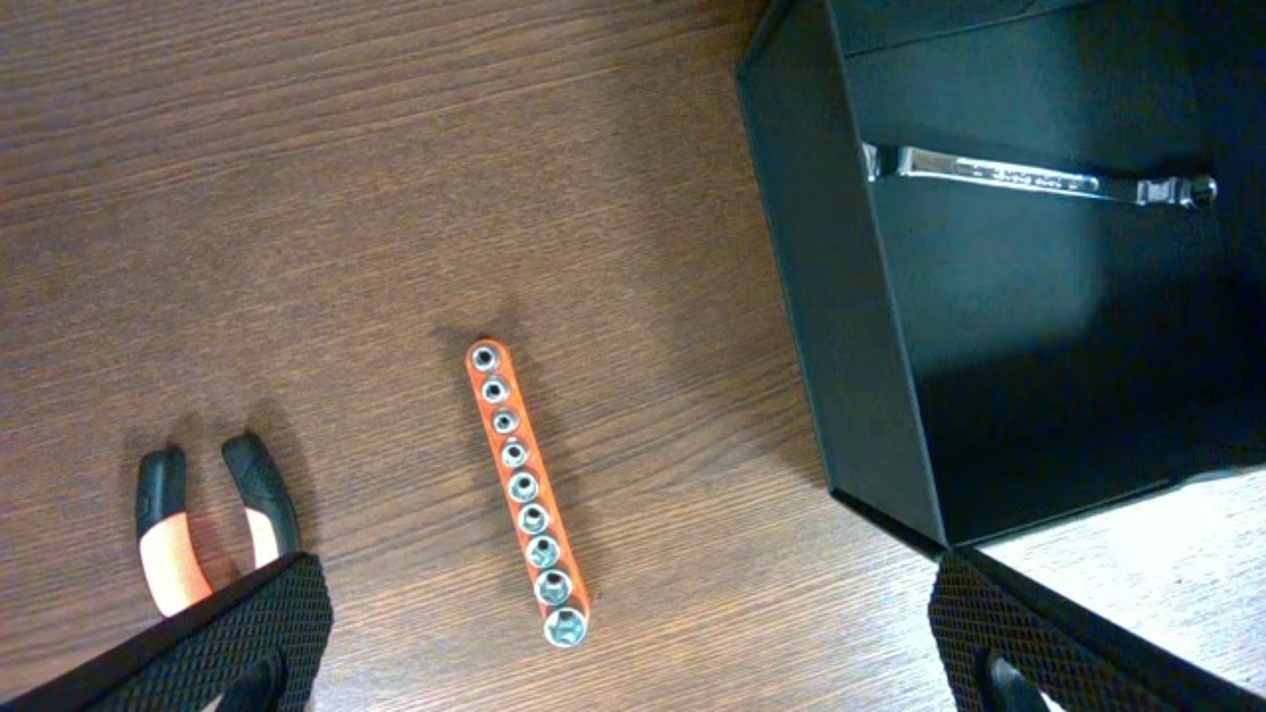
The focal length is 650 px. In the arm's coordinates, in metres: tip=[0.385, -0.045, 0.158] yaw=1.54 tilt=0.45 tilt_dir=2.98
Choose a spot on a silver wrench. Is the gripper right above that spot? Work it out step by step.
Silver wrench: at (1189, 190)
Where the gripper would land: (607, 437)
Error right in the picture: about 0.250 m
Error up in the picture: about 0.107 m
Picture right, in the arm's axes = (cos(yaw), sin(yaw)) = (cos(1.54), sin(1.54)) = (0.031, 1.000)
Picture up, in the arm's axes = (-sin(yaw), cos(yaw)) = (-1.000, 0.031)
Move = error right * picture right + error up * picture up = 0.250 * (0.031, 1.000) + 0.107 * (-1.000, 0.031) = (-0.099, 0.253) m
Goal = tip + move = (0.385, -0.045) + (-0.099, 0.253) = (0.286, 0.208) m
Length of the move = sqrt((-0.099)^2 + 0.253^2) = 0.272 m
Lined up (within 0.02 m)? 0.272 >= 0.02, so no
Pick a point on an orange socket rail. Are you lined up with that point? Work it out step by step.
Orange socket rail: at (560, 592)
Where the gripper would land: (607, 437)
Error right in the picture: about -0.017 m
Error up in the picture: about -0.056 m
Picture right, in the arm's axes = (cos(yaw), sin(yaw)) = (cos(1.54), sin(1.54)) = (0.031, 1.000)
Picture up, in the arm's axes = (-sin(yaw), cos(yaw)) = (-1.000, 0.031)
Move = error right * picture right + error up * picture up = -0.017 * (0.031, 1.000) + (-0.056) * (-1.000, 0.031) = (0.055, -0.019) m
Goal = tip + move = (0.385, -0.045) + (0.055, -0.019) = (0.440, -0.064) m
Length of the move = sqrt(0.055^2 + (-0.019)^2) = 0.058 m
Lined up (within 0.02 m)? 0.058 >= 0.02, so no
